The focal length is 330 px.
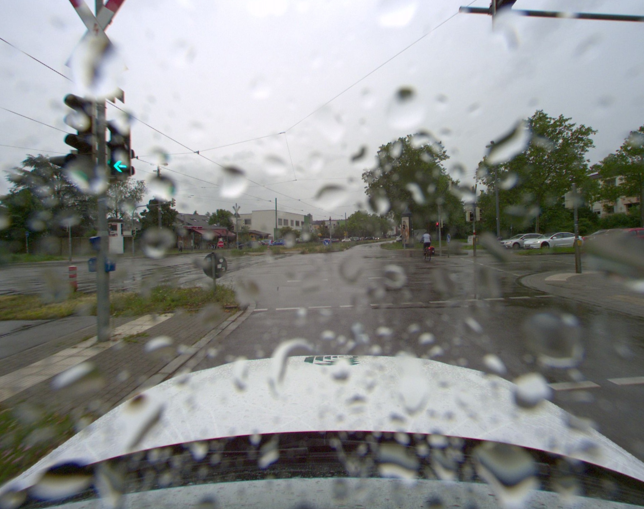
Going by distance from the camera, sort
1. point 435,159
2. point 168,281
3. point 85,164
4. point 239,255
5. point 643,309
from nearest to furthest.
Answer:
point 85,164
point 643,309
point 168,281
point 239,255
point 435,159

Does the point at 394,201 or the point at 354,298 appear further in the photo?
the point at 394,201

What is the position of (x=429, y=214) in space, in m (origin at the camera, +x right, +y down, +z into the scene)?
(16.90, -6.22, 51.16)

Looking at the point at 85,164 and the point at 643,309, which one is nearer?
the point at 85,164

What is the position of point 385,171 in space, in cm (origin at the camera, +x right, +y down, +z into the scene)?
(911, -1178, 4627)

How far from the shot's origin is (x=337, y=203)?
31.9m

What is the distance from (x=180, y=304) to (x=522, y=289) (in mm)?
8726

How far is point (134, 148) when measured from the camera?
5.11m

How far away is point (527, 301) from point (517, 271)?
6.28 m

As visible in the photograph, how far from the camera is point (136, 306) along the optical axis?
729 cm

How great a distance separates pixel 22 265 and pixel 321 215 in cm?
2566

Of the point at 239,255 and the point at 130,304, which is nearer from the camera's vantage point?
the point at 130,304

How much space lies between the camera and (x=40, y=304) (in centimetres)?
826

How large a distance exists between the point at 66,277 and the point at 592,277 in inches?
632

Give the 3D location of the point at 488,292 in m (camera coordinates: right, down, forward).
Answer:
(4.36, 0.97, 8.63)

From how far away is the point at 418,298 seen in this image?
8160 millimetres

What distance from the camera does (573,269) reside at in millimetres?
12832

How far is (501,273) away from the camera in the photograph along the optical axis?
12.5 metres

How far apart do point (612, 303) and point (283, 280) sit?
353 inches

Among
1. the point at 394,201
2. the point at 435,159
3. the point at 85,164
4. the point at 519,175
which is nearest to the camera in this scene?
the point at 85,164

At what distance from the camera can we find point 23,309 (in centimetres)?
780

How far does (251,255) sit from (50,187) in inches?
2129

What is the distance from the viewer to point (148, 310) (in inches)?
273
